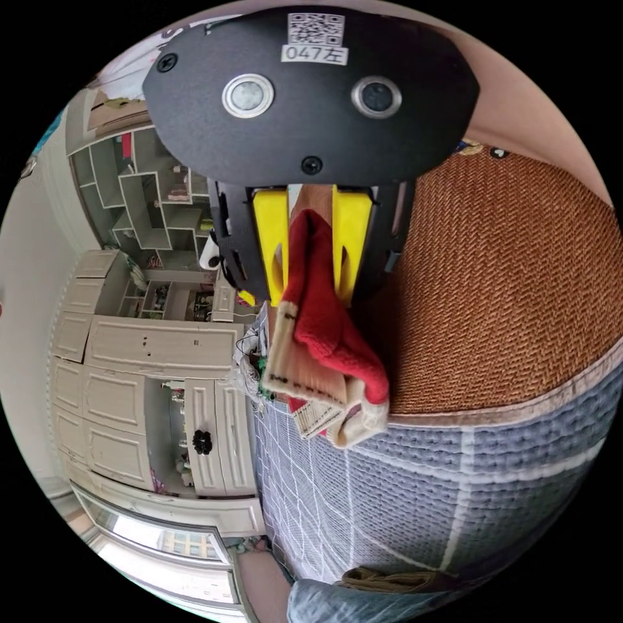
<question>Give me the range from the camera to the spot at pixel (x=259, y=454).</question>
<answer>About 1.81 metres from the camera.</answer>
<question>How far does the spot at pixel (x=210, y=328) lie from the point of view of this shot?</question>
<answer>It's roughly 2.50 metres from the lens.</answer>
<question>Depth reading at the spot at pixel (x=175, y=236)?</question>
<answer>The depth is 2.97 metres.</answer>
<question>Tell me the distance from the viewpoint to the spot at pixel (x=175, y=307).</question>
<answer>Roughly 3.42 metres.</answer>
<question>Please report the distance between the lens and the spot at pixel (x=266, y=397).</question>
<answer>Somewhere near 1.18 metres.</answer>
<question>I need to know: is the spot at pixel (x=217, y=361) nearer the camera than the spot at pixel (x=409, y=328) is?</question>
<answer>no</answer>
